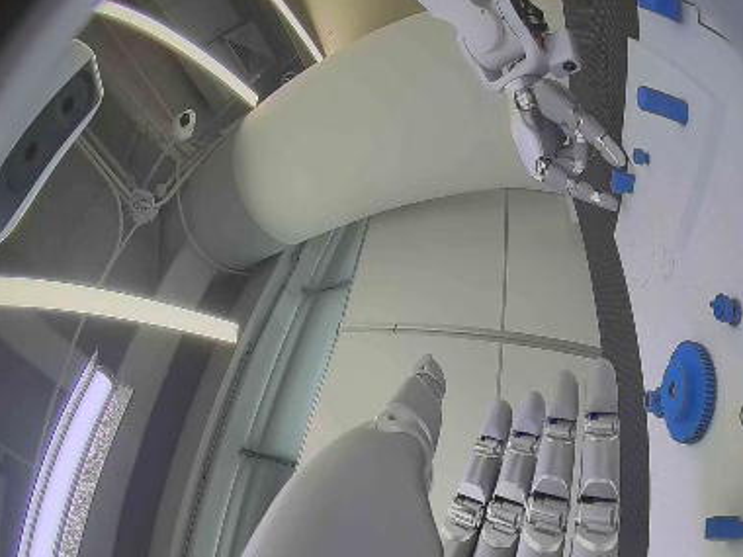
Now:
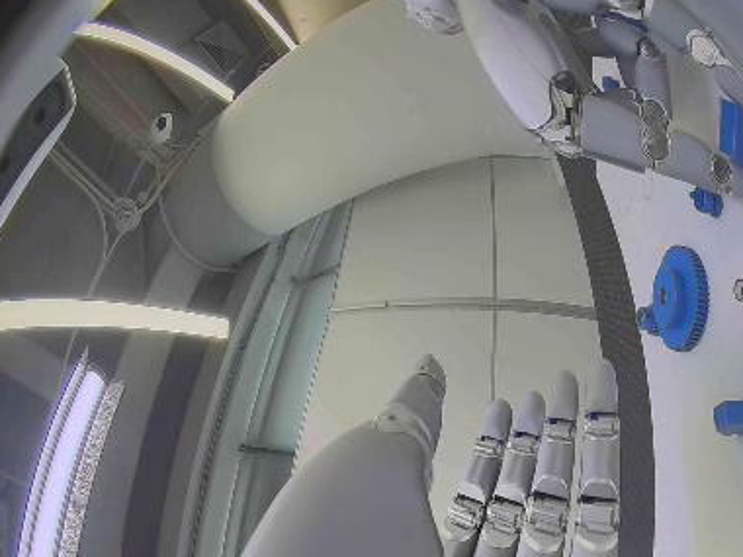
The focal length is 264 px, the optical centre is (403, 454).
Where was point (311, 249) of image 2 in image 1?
[324, 261]
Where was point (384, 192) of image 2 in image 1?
[399, 213]
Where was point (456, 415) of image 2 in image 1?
[458, 443]
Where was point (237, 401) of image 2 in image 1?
[241, 405]
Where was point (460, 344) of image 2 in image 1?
[466, 374]
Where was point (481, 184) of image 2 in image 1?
[495, 215]
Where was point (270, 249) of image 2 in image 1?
[284, 257]
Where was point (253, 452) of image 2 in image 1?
[253, 456]
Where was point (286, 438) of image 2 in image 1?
[288, 447]
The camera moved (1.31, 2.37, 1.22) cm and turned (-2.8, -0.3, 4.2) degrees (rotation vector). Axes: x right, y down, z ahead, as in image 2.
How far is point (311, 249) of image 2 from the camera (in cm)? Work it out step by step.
Same point in image 1: (324, 261)
Lens distortion: too large to triangulate
Estimated depth ≈ 207.1 cm
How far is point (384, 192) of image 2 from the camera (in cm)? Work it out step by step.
Same point in image 1: (399, 213)
Lens distortion: too large to triangulate
Estimated depth ≈ 138.1 cm
